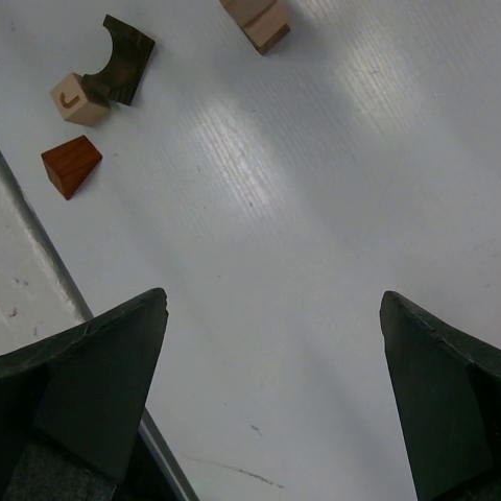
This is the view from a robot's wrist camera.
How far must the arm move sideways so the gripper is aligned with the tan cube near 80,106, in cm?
Left: 16.9 cm.
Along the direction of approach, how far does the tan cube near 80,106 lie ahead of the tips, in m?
0.225 m.
